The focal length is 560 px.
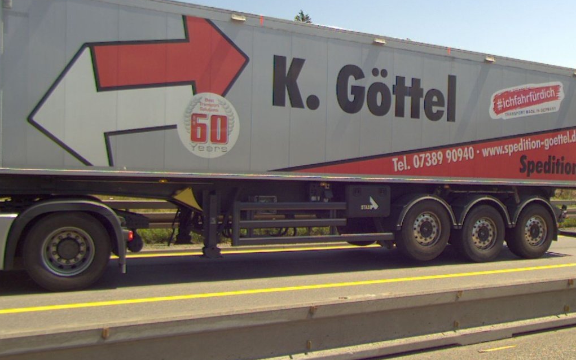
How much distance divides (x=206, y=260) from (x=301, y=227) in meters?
2.14

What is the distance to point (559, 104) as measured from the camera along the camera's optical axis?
10517 millimetres

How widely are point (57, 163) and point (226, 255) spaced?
11.6 ft

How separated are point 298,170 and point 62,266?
12.6 feet

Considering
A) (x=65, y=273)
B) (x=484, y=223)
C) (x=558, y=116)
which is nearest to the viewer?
(x=65, y=273)

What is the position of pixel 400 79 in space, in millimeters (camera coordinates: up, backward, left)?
(1582, -8995, -1870)

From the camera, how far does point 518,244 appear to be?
11840mm

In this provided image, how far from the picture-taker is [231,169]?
802 centimetres

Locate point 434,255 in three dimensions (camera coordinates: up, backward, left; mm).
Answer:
(-1342, -9961, -2689)

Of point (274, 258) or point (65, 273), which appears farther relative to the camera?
point (274, 258)

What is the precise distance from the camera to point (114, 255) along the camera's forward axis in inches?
304

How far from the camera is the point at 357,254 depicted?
10.1 metres

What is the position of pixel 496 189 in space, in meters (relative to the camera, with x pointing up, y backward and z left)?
(-0.17, -10.44, -4.06)

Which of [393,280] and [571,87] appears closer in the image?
[393,280]

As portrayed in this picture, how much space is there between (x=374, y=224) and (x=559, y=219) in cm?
371

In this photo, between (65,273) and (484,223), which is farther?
(484,223)

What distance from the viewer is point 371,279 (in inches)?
317

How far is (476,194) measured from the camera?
993 cm

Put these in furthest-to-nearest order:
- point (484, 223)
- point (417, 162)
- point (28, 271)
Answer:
point (484, 223), point (417, 162), point (28, 271)

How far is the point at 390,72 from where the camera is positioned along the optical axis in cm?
897

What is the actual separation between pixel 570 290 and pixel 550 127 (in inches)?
222

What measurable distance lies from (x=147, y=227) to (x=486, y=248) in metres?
5.97

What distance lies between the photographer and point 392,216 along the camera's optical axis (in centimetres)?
1090
